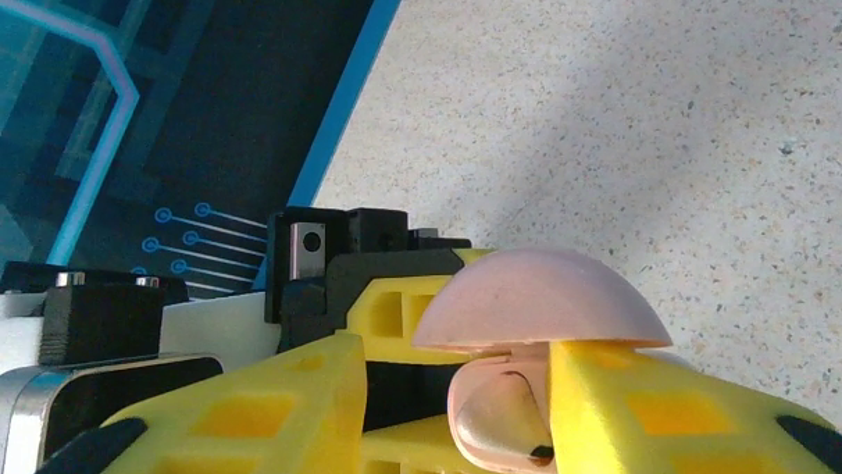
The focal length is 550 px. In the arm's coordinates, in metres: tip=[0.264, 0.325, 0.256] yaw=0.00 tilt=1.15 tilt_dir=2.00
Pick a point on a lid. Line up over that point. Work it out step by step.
Lid: pixel (542, 306)
Spot straight below the gripper: (480, 365)
Offset right in the image: about 0.018 m
Offset up in the image: about 0.007 m
Image right, in the arm's axes = (cos(yaw), sin(yaw)) = (cos(0.00), sin(0.00)) = (1.000, 0.000)
Image up, in the arm's axes = (-sin(yaw), cos(yaw)) = (0.000, 1.000)
Move = offset right * image right + offset up * image up = 0.018 * (1.000, 0.000) + 0.007 * (0.000, 1.000) = (0.018, 0.007) m
New position = tip + move = (0.264, 0.325) + (0.018, 0.007) = (0.282, 0.332) m
Length of the move = sqrt(0.018^2 + 0.007^2) = 0.019 m
Lined up before moving (within 0.02 m)? 0.019 < 0.02, so yes
